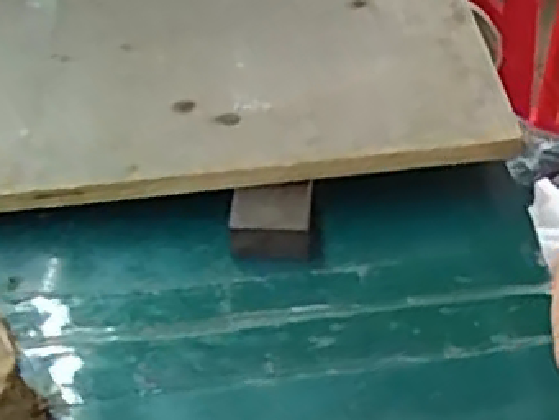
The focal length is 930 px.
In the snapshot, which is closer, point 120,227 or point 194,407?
point 194,407

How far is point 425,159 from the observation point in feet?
1.182

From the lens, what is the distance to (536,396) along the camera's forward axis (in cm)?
29.8

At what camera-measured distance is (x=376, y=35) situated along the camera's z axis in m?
0.431

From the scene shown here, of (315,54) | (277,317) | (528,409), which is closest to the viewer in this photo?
(528,409)

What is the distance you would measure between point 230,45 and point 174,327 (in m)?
0.158

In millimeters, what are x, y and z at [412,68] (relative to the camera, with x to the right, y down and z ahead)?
(57, -61, 402)

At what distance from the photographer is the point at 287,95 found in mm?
398

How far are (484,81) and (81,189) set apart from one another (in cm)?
16.8

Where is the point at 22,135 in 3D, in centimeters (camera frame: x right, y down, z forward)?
(-10.3, -2.9, 38.8)

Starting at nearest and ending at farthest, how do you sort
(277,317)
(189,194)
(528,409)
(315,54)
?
(528,409) → (277,317) → (189,194) → (315,54)

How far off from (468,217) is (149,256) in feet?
0.404

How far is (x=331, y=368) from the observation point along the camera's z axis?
1.016ft

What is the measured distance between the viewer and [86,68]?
0.422m

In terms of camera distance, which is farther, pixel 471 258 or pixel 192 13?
pixel 192 13

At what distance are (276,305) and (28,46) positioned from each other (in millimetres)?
196

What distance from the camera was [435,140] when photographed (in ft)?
1.177

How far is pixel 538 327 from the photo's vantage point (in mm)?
319

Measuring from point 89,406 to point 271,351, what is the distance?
0.205 ft

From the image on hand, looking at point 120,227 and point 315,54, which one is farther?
point 315,54

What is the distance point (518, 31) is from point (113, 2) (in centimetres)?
167.5

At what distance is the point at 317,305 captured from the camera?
1.096ft

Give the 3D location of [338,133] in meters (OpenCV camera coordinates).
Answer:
(0.024, -0.030, 0.371)
